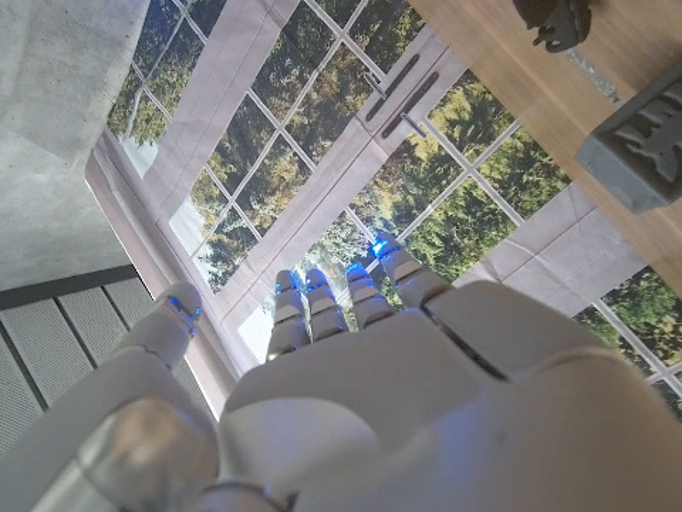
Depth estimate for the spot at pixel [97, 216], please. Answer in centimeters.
I'd say 118.1cm.

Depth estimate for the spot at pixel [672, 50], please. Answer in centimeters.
I'd say 19.1cm.

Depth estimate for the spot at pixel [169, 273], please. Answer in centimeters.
I'd say 82.3cm.

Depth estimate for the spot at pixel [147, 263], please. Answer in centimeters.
I'd say 85.3cm.

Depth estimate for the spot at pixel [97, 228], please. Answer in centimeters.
I'd say 123.1cm.

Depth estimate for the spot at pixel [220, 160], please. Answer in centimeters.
I'd say 72.7cm.

